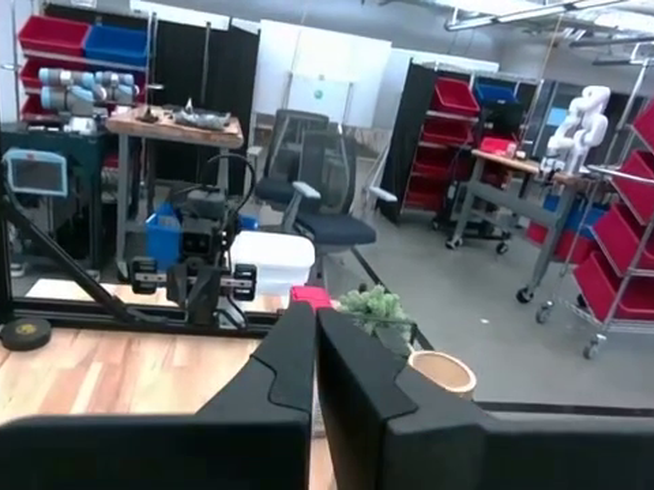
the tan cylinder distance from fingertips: 13.0 inches
